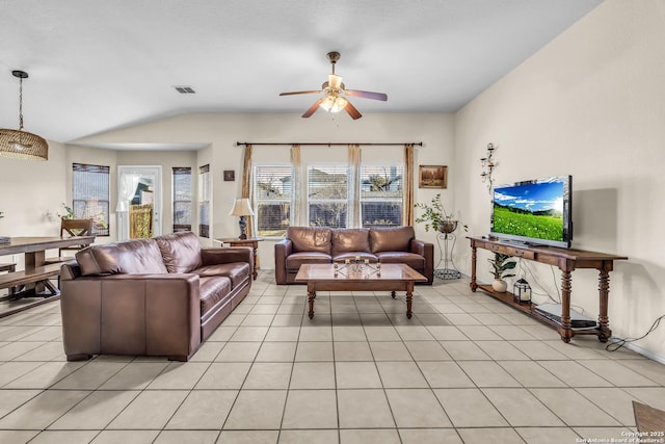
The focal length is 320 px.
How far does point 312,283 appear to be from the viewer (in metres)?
3.20

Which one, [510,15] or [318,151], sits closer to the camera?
[510,15]

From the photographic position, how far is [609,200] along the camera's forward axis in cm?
275

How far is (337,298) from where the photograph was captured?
13.2ft

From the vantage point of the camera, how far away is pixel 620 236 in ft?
8.69

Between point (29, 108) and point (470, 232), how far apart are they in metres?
6.97

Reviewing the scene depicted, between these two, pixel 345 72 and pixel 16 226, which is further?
pixel 16 226

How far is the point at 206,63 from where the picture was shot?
392 centimetres

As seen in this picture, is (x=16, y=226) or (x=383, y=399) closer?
(x=383, y=399)

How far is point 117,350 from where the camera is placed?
2367 millimetres

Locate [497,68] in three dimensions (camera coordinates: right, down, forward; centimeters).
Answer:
(212, -198, 406)

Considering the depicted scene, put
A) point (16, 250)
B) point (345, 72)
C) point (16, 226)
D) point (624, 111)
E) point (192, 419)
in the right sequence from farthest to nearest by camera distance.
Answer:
point (16, 226) > point (345, 72) > point (16, 250) > point (624, 111) > point (192, 419)

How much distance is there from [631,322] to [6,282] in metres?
5.73

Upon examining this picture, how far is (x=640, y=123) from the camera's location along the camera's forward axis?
2477 mm

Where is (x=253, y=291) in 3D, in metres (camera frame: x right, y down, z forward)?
(-1.09, 0.96, 4.34)

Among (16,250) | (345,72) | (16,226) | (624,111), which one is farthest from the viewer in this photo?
(16,226)

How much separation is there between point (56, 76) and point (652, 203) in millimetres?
6269

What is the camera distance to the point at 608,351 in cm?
251

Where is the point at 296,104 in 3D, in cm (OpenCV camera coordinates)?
(-61, -199, 534)

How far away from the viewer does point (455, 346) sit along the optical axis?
260 centimetres

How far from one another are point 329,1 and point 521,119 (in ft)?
9.04

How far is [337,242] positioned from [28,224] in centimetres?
526

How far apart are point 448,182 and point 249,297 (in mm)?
4061
